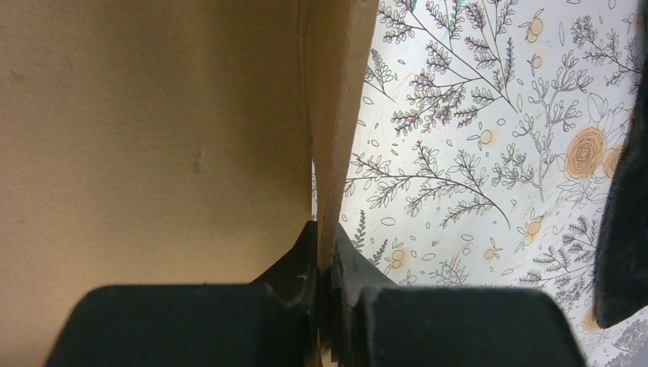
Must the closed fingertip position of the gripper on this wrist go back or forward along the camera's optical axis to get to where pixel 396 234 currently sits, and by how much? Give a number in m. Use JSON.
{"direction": "forward", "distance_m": 0.060}

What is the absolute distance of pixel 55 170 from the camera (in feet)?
0.41

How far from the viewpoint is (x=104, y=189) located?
13.2cm

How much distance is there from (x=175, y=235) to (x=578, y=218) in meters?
0.29

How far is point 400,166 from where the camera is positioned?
7.69 inches

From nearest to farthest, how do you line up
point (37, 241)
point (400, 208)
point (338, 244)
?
1. point (338, 244)
2. point (37, 241)
3. point (400, 208)

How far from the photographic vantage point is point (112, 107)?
0.405 feet

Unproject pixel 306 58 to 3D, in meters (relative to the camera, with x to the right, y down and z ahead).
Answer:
(-0.008, -0.052, 0.133)

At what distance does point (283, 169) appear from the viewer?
5.90 inches

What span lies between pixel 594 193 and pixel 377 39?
22.4 centimetres

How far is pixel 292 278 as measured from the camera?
0.08 m

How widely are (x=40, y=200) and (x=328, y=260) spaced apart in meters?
0.12

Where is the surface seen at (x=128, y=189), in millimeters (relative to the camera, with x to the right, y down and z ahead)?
(-82, 1, 135)

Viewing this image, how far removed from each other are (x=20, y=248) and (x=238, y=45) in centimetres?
11.9

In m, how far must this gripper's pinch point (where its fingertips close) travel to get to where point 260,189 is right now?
0.04

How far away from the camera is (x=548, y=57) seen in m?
0.20

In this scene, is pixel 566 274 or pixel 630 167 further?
pixel 566 274

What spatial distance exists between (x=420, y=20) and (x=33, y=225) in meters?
0.20

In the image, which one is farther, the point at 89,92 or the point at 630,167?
the point at 630,167

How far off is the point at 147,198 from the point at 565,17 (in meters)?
0.26

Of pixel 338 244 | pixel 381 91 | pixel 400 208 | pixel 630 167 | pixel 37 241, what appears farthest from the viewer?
pixel 630 167

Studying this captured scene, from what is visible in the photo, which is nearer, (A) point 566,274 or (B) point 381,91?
(B) point 381,91

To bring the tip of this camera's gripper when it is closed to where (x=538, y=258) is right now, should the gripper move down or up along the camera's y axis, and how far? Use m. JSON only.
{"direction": "down", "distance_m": 0.039}

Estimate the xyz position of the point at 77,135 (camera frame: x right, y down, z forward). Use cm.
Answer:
(-9.4, -1.9, 12.3)

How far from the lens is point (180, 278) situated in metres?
0.16

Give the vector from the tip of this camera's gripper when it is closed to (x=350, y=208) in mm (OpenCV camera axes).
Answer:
(14, -6, 44)

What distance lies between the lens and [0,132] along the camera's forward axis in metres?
0.12
